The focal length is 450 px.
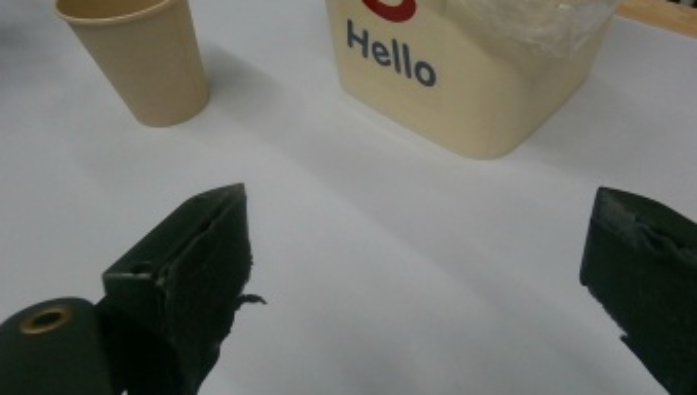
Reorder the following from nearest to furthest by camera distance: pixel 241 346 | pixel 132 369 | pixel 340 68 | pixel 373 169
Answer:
pixel 132 369 → pixel 241 346 → pixel 373 169 → pixel 340 68

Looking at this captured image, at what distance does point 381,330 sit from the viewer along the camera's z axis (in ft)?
0.660

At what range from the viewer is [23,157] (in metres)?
0.303

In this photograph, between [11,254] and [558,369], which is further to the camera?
[11,254]

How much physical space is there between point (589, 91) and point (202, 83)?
0.875ft

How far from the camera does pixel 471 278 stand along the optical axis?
0.701 feet

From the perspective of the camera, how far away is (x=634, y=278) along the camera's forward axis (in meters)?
0.077

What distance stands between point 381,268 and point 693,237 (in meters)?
0.162

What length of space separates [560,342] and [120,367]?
0.178 metres

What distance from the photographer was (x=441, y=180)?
0.257 metres

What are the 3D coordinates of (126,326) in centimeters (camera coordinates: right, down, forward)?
(-3.2, 1.9, 6.7)

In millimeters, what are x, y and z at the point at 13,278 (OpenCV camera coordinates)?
(-173, 42, 239)

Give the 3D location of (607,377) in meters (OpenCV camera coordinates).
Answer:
(0.106, 0.074, 0.178)

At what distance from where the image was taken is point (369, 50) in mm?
267

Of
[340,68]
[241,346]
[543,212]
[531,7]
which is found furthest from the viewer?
[340,68]

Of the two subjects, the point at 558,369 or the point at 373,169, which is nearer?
the point at 558,369

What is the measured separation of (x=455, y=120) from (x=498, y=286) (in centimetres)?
9.5

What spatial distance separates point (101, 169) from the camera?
0.289 m

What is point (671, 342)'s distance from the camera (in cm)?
6.9

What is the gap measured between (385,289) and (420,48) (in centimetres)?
12.5

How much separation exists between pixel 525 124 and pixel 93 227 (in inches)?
9.97

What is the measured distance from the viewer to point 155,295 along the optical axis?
0.211 feet

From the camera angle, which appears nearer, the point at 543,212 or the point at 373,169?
the point at 543,212
